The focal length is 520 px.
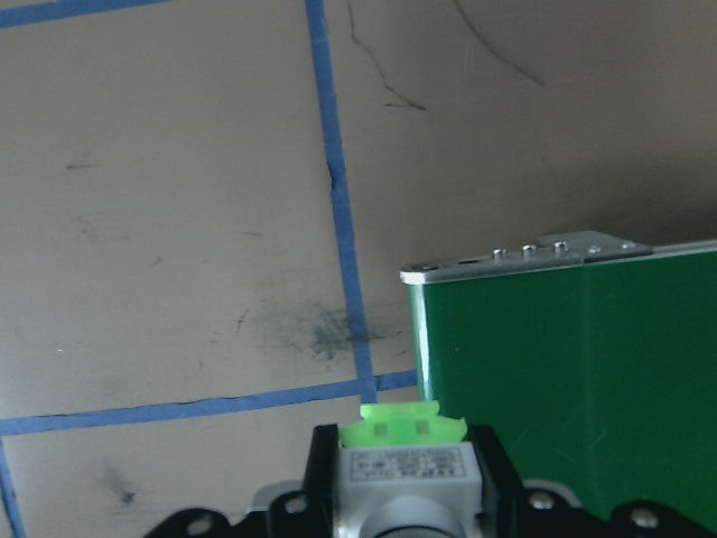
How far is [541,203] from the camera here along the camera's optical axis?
11.84 inches

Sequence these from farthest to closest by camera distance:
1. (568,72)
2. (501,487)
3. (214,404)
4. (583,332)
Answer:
(214,404) > (568,72) > (583,332) > (501,487)

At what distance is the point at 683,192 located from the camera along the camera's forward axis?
29.9 cm

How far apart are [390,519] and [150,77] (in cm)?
26.8

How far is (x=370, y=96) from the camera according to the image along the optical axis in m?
0.292

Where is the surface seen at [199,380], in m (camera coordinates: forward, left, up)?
(0.321, 0.102, -0.071)

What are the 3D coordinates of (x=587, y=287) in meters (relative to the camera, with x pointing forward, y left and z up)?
(0.240, -0.103, -0.010)

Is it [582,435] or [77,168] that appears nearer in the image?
[582,435]

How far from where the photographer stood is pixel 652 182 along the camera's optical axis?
0.978 feet

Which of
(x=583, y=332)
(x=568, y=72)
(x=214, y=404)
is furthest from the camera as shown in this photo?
(x=214, y=404)

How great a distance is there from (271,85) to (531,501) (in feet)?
0.824

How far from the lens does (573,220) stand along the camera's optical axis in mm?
302

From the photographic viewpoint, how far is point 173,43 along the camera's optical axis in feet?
0.944

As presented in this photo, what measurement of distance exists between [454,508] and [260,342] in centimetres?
20.7

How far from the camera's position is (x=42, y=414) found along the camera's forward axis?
0.326 meters

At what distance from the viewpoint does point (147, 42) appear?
28.8 cm

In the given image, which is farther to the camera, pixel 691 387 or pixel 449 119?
pixel 449 119

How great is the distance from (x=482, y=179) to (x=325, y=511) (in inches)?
8.89

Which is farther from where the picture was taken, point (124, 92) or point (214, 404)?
point (214, 404)

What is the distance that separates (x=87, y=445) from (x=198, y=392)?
0.082m

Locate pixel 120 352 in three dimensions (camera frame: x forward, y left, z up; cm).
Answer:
(31.8, 15.0, -5.3)

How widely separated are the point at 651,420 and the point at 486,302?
10.2 cm

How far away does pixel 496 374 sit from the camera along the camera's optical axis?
247 millimetres
